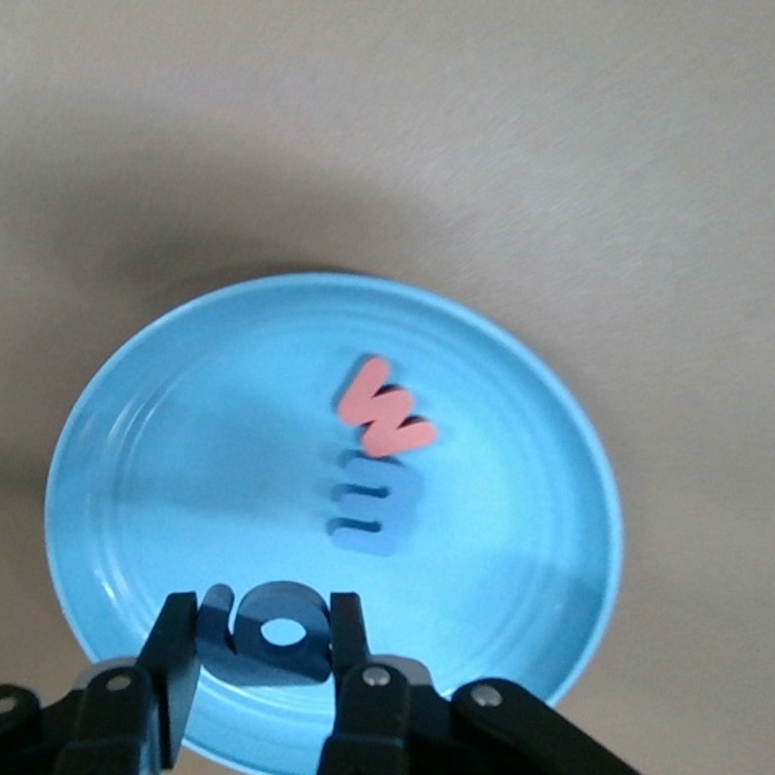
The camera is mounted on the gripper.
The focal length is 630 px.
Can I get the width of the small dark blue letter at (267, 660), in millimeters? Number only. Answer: 30
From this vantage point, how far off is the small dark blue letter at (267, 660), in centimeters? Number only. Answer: 14.3
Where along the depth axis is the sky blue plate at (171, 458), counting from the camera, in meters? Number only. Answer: 0.230
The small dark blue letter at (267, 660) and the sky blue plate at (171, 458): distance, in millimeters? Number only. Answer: 103
